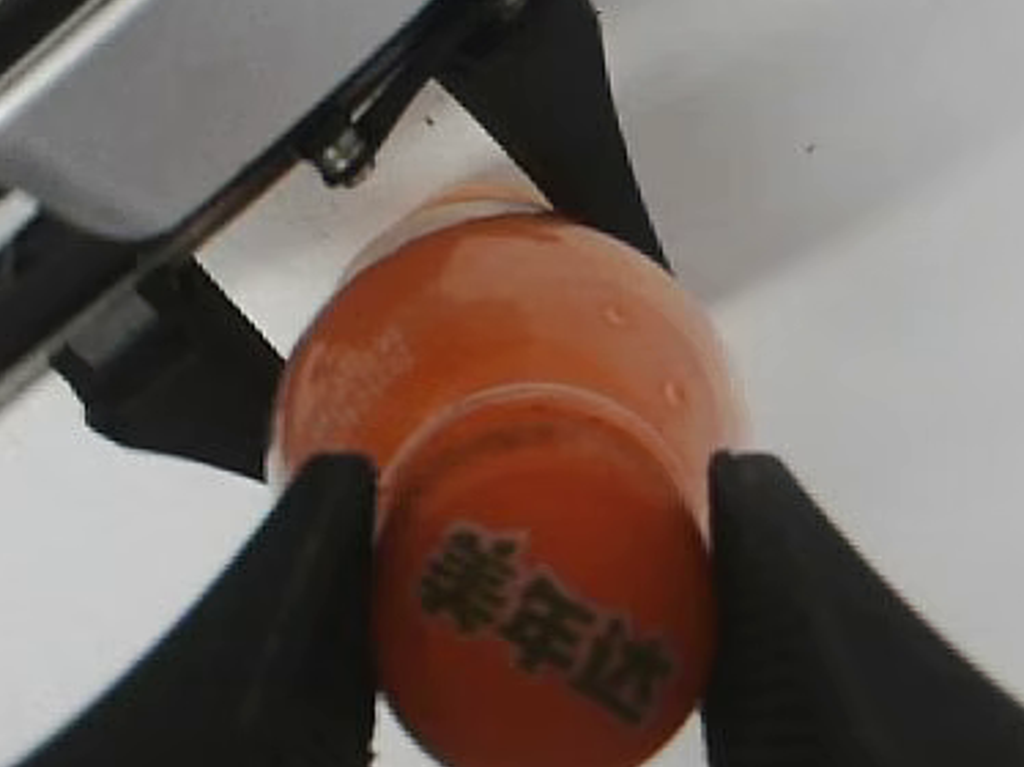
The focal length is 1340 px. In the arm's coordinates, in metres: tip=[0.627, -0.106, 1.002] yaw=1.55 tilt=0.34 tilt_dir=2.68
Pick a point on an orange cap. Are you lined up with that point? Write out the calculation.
Orange cap: pixel (540, 625)
Where the gripper would land: (546, 566)
Offset right in the image ≈ -0.003 m
Offset up in the image ≈ 0.000 m
Image right, in the arm's axes = (cos(yaw), sin(yaw)) = (cos(1.55), sin(1.55)) = (0.021, 1.000)
Image up, in the arm's axes = (-sin(yaw), cos(yaw)) = (-1.000, 0.021)
Move = offset right × image right + offset up × image up = -0.003 × (0.021, 1.000) + 0.000 × (-1.000, 0.021) = (0.000, -0.003) m
Goal = tip + move = (0.627, -0.106) + (0.000, -0.003) = (0.627, -0.109) m
Distance to move = √(0.000² + (-0.003)²) = 0.003 m
Lined up (within 0.02 m)? 0.003 < 0.02, so yes
